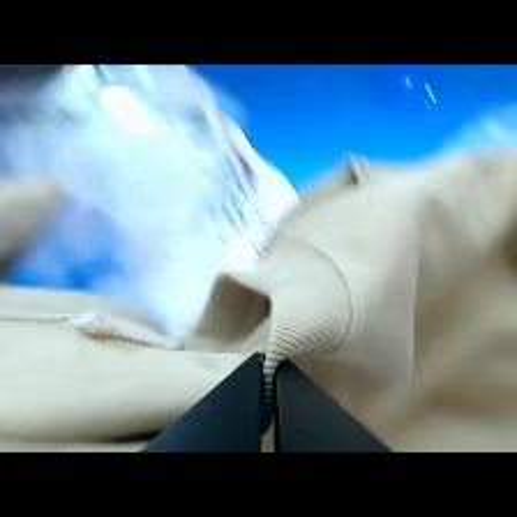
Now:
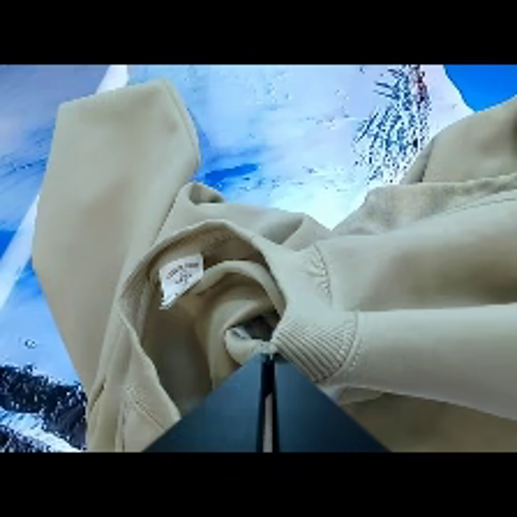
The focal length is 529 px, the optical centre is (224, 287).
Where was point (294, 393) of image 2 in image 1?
on the gripper
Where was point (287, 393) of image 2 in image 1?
on the gripper
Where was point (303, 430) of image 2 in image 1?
on the gripper
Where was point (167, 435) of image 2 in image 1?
on the gripper
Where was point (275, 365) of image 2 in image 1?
on the gripper
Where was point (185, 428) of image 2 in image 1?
on the gripper
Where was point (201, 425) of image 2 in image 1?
on the gripper
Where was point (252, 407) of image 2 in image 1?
on the gripper
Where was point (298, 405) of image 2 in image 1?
on the gripper
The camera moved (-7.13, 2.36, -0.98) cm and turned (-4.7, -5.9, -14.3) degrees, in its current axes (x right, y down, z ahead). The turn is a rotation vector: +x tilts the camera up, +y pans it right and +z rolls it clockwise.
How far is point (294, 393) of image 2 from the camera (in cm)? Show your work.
Match in image 1: it moves with the camera, so can't triangulate
Depth by eye ≈ 13.2 cm
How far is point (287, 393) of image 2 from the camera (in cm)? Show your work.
Match in image 1: it moves with the camera, so can't triangulate
Depth by eye ≈ 13.3 cm
